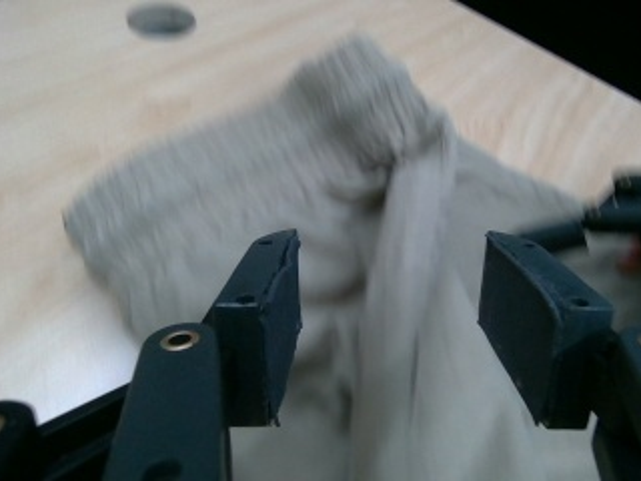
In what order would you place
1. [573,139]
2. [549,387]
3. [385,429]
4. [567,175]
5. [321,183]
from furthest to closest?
[573,139]
[567,175]
[321,183]
[385,429]
[549,387]

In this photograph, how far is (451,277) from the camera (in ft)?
0.767

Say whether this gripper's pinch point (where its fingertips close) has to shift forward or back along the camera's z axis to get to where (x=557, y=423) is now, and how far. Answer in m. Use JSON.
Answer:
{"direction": "back", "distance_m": 0.040}

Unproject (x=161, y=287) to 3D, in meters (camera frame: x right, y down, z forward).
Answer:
(-0.073, 0.022, 0.205)

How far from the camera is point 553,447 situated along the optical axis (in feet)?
0.622

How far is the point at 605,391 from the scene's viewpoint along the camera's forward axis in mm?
67

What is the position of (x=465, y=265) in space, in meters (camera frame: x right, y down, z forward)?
(0.082, 0.014, 0.240)

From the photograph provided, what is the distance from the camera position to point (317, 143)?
264 millimetres

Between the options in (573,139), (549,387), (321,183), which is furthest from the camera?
(573,139)

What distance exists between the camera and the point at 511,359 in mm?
84

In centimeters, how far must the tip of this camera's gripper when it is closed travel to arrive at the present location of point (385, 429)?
8.8

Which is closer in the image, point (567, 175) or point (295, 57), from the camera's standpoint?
point (567, 175)

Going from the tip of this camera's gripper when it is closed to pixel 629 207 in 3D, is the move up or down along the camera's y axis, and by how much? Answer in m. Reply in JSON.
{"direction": "up", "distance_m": 0.024}

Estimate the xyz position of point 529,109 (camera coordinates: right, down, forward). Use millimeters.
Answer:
(166, -104, 334)

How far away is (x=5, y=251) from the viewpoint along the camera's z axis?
8.53 inches

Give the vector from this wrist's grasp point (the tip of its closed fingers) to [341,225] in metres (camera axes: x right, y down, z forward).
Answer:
(-0.005, -0.016, 0.128)

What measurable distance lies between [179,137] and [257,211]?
69 millimetres

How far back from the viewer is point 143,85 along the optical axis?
0.297 m

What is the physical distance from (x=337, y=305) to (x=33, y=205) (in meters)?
0.166

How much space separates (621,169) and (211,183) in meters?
0.290

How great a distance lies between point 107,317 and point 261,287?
6.04 inches

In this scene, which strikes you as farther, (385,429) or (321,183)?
(321,183)

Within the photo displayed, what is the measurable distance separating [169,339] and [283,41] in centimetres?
32.8

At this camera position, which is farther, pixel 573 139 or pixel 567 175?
pixel 573 139

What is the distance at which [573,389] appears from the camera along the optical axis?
0.070 m

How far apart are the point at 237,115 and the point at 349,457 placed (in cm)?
20.4

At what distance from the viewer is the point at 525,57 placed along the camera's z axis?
0.380m
